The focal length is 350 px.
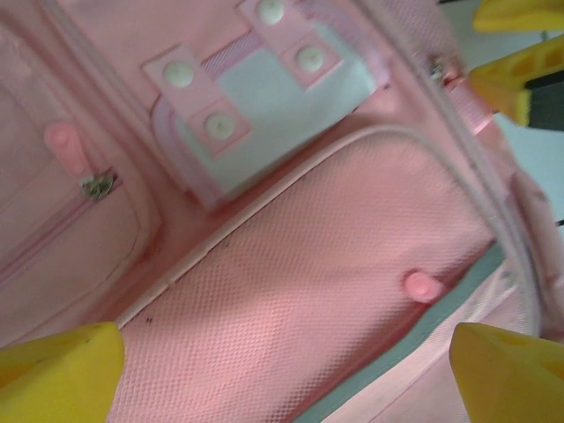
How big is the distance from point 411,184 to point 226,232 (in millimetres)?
92

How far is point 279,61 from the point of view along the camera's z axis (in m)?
0.177

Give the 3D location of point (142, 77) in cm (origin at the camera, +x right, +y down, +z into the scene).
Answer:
(-6.9, -6.8, 17.4)

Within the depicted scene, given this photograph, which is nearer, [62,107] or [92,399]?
[92,399]

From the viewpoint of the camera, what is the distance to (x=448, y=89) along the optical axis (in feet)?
0.655

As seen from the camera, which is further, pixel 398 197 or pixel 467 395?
pixel 398 197

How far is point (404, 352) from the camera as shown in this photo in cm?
16.3

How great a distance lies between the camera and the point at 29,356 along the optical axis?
0.071 m

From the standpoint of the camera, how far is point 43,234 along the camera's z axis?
0.557 ft

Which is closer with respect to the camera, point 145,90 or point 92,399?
point 92,399

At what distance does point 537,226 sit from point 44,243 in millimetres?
264

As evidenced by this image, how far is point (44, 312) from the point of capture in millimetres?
161

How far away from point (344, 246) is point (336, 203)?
0.021 metres

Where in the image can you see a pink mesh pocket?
(291, 291)

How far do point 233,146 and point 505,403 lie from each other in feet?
0.459

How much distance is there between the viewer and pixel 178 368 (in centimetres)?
14.7

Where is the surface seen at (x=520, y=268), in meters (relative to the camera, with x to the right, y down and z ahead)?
(0.126, 0.029, 0.181)

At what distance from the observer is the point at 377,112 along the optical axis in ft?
0.610
